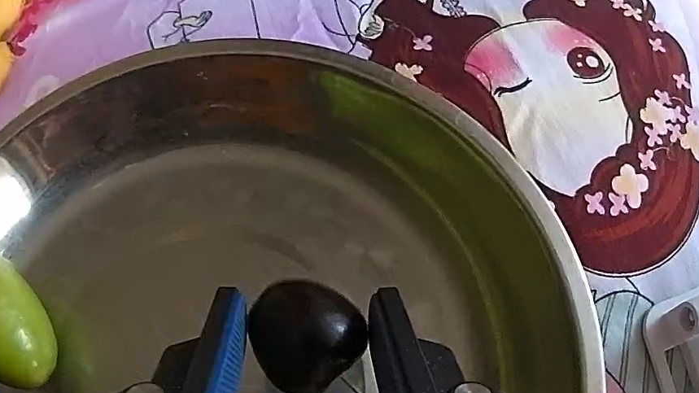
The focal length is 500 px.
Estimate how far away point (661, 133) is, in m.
0.173
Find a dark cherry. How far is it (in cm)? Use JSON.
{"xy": [303, 329], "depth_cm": 11.4}
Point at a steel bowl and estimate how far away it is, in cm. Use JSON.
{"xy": [176, 174], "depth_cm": 19.2}
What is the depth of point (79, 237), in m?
0.182
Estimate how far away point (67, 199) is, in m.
0.186
